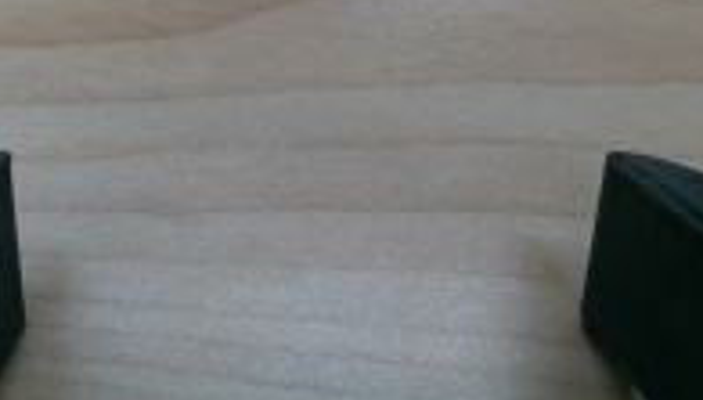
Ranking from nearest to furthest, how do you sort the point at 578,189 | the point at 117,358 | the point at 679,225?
1. the point at 679,225
2. the point at 117,358
3. the point at 578,189

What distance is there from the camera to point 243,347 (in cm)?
10.4

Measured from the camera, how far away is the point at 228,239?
0.111 meters

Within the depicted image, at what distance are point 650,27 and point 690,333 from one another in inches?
2.82

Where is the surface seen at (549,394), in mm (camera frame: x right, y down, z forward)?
(25, 25, 107)

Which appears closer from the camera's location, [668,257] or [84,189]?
[668,257]

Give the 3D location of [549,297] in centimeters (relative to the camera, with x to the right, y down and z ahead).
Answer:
(2.7, 1.3, 11.3)

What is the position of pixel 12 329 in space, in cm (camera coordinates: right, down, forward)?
(-4.4, 1.7, 9.8)

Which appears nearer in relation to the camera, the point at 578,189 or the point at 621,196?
the point at 621,196

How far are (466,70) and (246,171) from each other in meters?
0.040

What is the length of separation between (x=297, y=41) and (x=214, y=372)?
0.055 m

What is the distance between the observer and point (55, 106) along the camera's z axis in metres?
0.116

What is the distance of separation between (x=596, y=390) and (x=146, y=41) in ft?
0.273

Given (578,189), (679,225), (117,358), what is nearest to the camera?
(679,225)

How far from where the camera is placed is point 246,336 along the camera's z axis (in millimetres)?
105

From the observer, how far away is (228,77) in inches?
4.80

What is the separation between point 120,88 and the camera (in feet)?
0.389

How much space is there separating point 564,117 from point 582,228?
0.019m

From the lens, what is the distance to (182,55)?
0.402 ft

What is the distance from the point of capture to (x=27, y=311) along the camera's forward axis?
0.102m

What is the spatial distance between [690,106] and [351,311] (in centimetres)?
6.4

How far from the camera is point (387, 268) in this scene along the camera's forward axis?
0.368ft
